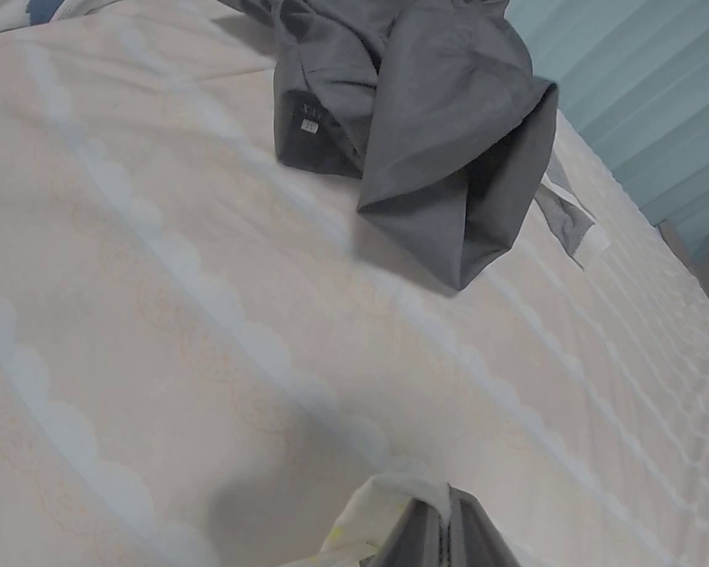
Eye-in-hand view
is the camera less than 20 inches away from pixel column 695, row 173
No

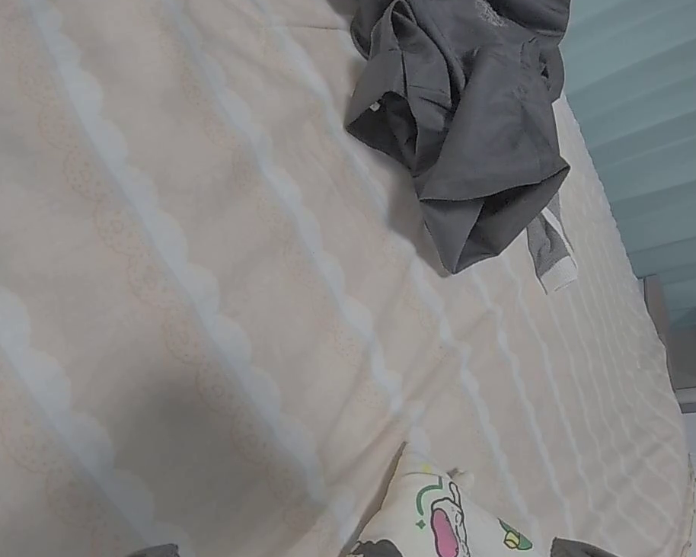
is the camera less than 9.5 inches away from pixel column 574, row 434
No

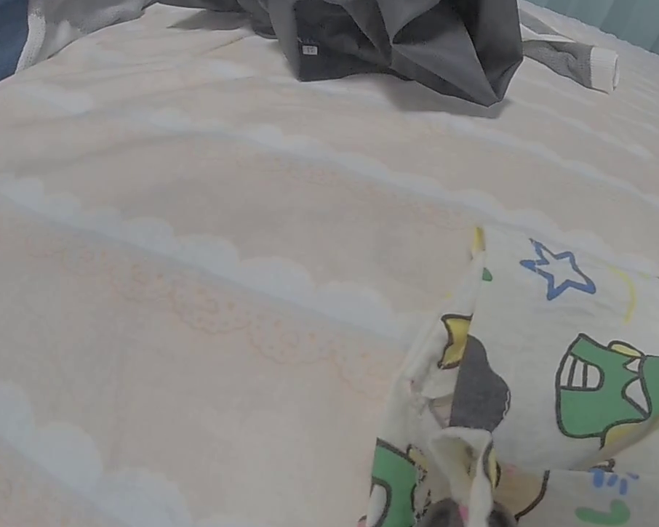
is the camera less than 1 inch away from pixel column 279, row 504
No

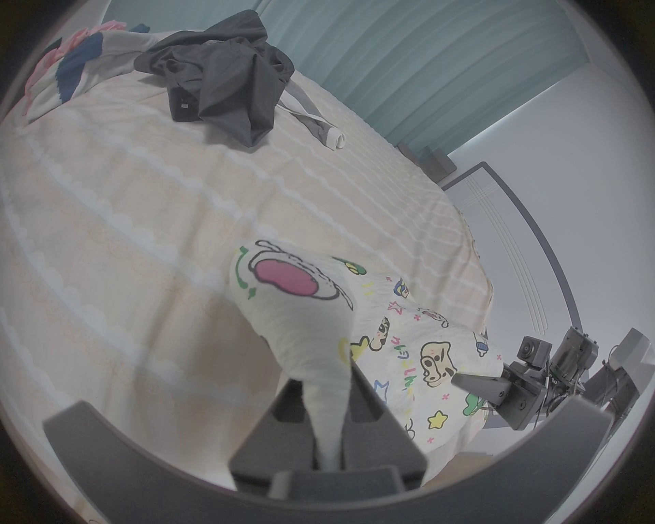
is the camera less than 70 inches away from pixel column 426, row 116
Yes

